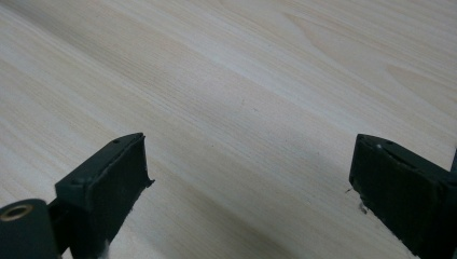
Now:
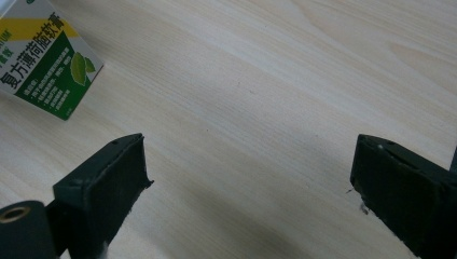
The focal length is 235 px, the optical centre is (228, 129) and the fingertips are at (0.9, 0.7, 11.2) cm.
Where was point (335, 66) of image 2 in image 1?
[336, 86]
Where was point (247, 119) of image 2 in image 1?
[251, 135]
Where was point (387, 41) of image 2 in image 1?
[385, 63]
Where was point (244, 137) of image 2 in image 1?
[248, 153]
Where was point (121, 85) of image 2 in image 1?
[129, 101]
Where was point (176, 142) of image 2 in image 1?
[182, 158]
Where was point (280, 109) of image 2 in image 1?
[283, 126]
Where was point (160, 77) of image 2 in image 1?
[167, 93]
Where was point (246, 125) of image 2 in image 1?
[250, 142]
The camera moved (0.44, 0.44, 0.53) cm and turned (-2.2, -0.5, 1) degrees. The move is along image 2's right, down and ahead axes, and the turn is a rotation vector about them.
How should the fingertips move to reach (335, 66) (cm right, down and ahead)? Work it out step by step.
Match in image 1: (336, 86)
Lens distortion: small
With the camera's turn undone = (336, 86) rotated by (2.2, 0.5, -1) degrees = (339, 74)
Parallax in y = 74 - 66 = 8 px, too small to triangulate
Estimated depth ≈ 15.7 cm
Right of the camera = (x - centre x) · depth / focal length = (335 - 228) · 15.7 / 235 = 7.1 cm
Down from the camera = (y - centre y) · depth / focal length = (66 - 129) · 15.7 / 235 = -4.2 cm
Offset = (right, down, depth) - fingertips = (7.1, -4.2, 15.7) - (0.9, 0.7, 11.2) = (6.2, -4.9, 4.5) cm
Between the fingers? no
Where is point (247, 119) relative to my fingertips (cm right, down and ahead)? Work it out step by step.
Match in image 1: (251, 135)
Lens distortion: small
With the camera's turn undone = (251, 135) rotated by (2.2, 0.5, -1) degrees = (253, 126)
Parallax in y = 126 - 119 = 7 px, too small to triangulate
Estimated depth ≈ 14.5 cm
Right of the camera = (x - centre x) · depth / focal length = (247 - 228) · 14.5 / 235 = 1.2 cm
Down from the camera = (y - centre y) · depth / focal length = (119 - 129) · 14.5 / 235 = -0.6 cm
Offset = (right, down, depth) - fingertips = (1.2, -0.6, 14.5) - (0.9, 0.7, 11.2) = (0.3, -1.3, 3.3) cm
Between the fingers? no
